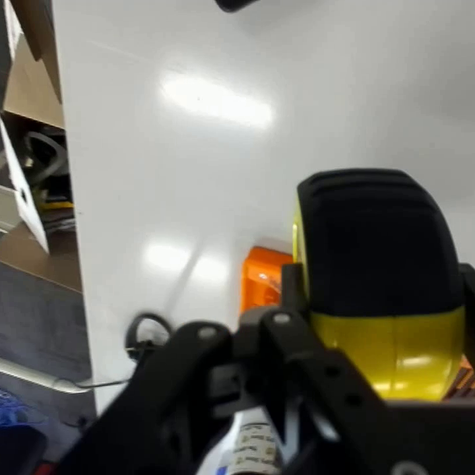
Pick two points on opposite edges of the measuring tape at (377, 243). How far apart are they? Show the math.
Physical size ≈ 4.6 cm
Edges: (307, 304), (458, 266)
Size in the image = √((458 - 307)² + (304 - 266)²) = 156 px
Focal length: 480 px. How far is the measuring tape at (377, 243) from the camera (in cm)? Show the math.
Depth = focal length × physical size / size in the image = 480 × 4.6 / 156 = 14.2 cm
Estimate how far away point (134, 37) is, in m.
0.241
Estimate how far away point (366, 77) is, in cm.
22.9
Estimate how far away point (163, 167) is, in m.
0.297
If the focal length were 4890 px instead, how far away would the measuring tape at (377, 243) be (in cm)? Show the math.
Depth = focal length × physical size / size in the image = 4890 × 4.6 / 156 = 144.2 cm
